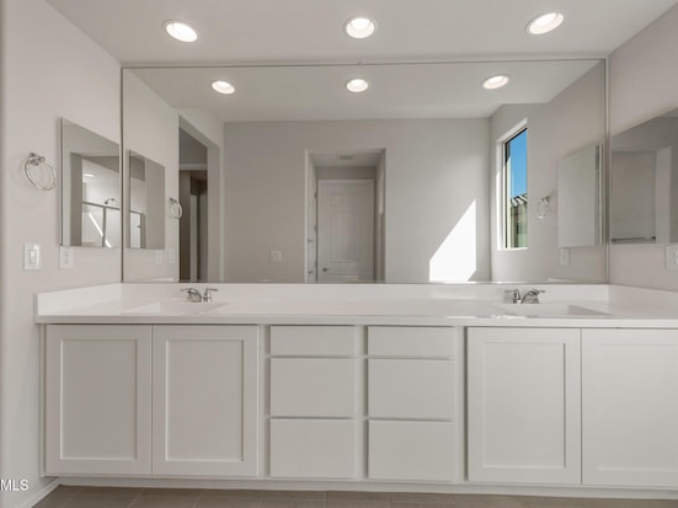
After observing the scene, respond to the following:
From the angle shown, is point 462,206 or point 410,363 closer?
point 410,363

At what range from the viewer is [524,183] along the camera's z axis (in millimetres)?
2089

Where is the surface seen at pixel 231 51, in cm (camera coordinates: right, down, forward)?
(-59, -112, 202)

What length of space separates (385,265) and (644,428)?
52.6 inches

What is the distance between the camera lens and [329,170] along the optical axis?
83.3 inches

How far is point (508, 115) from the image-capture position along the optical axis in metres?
2.08

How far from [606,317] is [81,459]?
2355 millimetres

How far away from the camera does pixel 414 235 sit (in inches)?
83.0

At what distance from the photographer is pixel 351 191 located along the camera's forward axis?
6.82 ft

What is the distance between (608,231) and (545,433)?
3.86 ft

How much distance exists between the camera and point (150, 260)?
86.7 inches

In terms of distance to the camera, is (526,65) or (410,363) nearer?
(410,363)

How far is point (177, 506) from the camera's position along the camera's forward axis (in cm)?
161

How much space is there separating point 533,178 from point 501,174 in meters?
0.20

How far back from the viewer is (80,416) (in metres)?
1.61

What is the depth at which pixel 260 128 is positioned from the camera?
2.13 meters

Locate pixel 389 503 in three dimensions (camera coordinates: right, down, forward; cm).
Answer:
(22, 110, 162)

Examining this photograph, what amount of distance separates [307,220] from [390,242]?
0.50m

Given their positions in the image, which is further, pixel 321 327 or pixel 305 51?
pixel 305 51

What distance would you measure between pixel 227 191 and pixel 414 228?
1.11 meters

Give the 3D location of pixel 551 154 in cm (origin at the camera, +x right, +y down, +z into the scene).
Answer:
(122, -57, 211)
